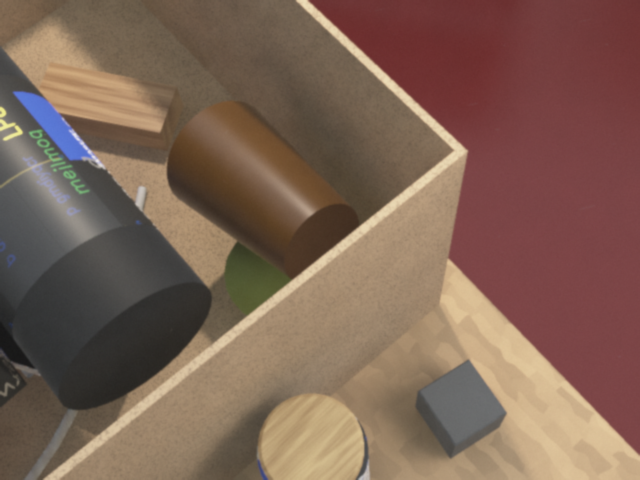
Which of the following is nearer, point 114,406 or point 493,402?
point 493,402

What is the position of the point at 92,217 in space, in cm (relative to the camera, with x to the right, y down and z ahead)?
(-10.6, -1.1, 44.2)

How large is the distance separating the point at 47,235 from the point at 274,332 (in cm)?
11.7

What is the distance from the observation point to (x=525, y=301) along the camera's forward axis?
1441 millimetres

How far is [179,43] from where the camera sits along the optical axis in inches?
29.92

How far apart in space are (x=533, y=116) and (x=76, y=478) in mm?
1278

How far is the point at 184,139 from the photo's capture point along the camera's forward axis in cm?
58.8

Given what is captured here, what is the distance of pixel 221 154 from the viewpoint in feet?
1.876

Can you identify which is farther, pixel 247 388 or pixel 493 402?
pixel 493 402

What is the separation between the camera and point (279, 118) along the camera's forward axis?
2.201ft

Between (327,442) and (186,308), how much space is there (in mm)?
113

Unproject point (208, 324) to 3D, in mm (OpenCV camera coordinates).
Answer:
(-78, 59, 662)

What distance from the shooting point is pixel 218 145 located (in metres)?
0.575

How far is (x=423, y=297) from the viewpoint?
0.616 meters

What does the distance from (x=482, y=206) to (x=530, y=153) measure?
12.6 centimetres

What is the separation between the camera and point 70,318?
0.419m

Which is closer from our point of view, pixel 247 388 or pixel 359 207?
pixel 247 388

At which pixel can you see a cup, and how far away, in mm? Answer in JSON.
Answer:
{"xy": [257, 187], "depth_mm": 553}
